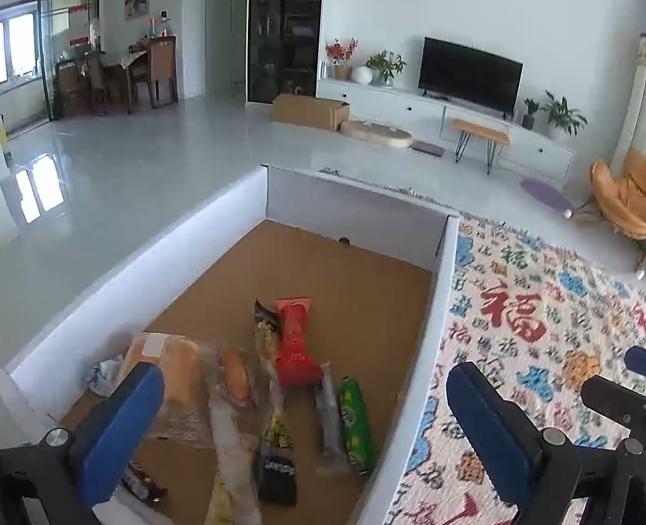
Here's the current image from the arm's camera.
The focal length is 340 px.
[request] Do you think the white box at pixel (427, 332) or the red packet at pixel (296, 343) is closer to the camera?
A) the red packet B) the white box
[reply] B
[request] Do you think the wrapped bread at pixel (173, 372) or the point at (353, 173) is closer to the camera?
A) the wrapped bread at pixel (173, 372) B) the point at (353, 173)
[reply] A
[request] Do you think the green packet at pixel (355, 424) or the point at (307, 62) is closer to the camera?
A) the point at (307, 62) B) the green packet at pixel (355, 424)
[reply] B
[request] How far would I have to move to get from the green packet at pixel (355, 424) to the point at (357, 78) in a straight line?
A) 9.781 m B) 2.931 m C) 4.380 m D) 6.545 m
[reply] B
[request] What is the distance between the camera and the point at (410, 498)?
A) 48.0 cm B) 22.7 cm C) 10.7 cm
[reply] B
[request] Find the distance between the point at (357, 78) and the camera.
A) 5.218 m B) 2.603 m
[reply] B
